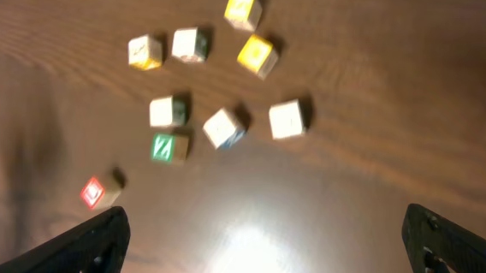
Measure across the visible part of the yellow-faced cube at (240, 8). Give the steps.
True size ≈ 4.0 cm
Edges: (228, 5), (260, 15)
Size in the image = √((260 − 228)² + (15 − 5)²) = 34 px
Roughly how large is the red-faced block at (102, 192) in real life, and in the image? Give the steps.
True size ≈ 4.0 cm
Edges: (88, 182), (113, 200)
Size in the image = √((113 − 88)² + (200 − 182)²) = 31 px
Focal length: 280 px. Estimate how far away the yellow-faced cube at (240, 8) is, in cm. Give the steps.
Distance from the camera = focal length × true size / size in the image = 280 × 4.0 / 34 = 32.9 cm
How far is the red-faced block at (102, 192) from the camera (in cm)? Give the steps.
Distance from the camera = focal length × true size / size in the image = 280 × 4.0 / 31 = 36.1 cm
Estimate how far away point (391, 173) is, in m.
0.27
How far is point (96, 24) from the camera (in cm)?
41.9
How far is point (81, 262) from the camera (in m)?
0.07
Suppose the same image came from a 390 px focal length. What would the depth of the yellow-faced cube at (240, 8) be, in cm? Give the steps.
Distance from the camera = focal length × true size / size in the image = 390 × 4.0 / 34 = 45.9 cm
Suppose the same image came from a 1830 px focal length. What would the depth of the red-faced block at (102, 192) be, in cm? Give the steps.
Distance from the camera = focal length × true size / size in the image = 1830 × 4.0 / 31 = 236.1 cm
